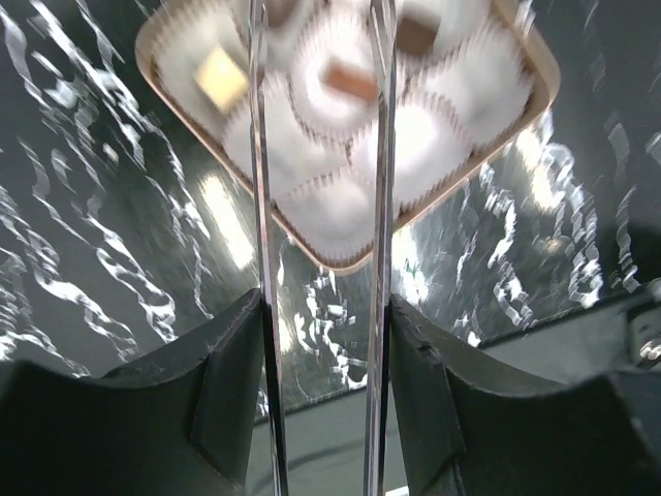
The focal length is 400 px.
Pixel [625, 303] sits 34.2 centimetres from the camera.
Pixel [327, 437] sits 37.1 centimetres from the camera.
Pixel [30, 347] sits 33.5 centimetres from the camera.
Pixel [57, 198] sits 29.9 centimetres from the camera.
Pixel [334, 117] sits 26.3 centimetres from the camera.
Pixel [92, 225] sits 30.6 centimetres from the camera.
